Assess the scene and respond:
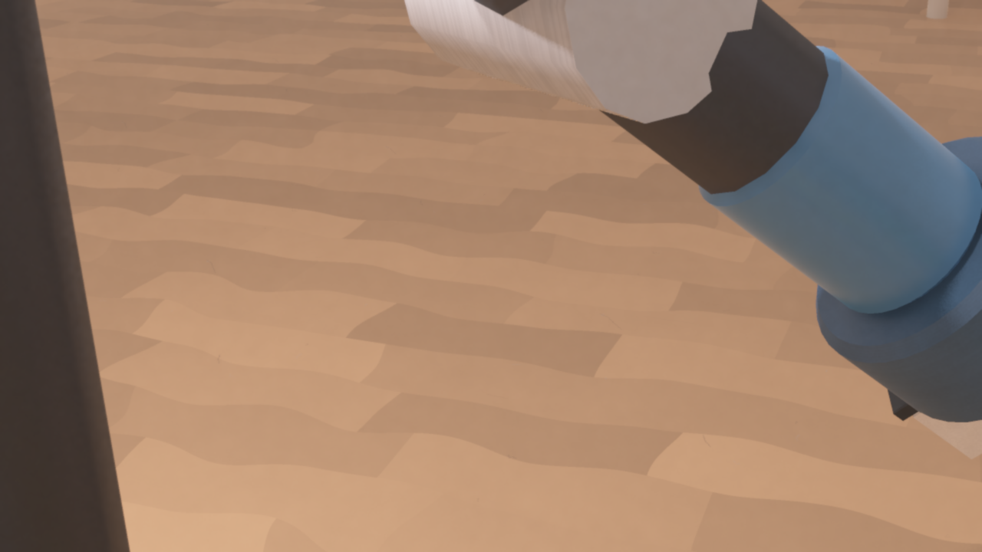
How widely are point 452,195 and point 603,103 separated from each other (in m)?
0.797

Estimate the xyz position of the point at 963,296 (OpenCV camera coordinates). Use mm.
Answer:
(133, 6, 345)

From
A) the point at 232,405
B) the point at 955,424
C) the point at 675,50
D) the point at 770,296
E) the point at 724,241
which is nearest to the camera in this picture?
the point at 675,50

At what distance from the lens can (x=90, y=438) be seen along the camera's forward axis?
0.157 meters

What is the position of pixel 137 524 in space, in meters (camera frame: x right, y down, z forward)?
(-0.181, 0.127, 0.628)

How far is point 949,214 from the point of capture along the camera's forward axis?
1.137ft

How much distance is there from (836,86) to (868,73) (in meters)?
1.211

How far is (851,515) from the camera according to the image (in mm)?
621

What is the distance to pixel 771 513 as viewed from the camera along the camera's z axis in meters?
0.624

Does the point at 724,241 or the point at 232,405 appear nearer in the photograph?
the point at 232,405

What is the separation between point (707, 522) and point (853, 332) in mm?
265

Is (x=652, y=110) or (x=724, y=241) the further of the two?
(x=724, y=241)

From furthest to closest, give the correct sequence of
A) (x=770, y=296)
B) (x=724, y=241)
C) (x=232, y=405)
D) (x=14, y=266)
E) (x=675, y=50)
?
(x=724, y=241) > (x=770, y=296) > (x=232, y=405) > (x=675, y=50) > (x=14, y=266)

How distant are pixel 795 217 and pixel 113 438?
490mm

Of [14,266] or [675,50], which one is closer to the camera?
[14,266]

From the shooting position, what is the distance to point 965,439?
41.6cm

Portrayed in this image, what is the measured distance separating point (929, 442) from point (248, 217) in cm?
60.1

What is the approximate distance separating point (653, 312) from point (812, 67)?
0.529 m

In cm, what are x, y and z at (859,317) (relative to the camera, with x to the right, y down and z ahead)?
(11.3, 1.3, 37.7)

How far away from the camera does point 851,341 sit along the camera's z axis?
0.374 m

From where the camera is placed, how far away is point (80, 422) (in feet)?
0.506

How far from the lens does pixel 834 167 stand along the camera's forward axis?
1.088 feet

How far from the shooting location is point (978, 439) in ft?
1.364
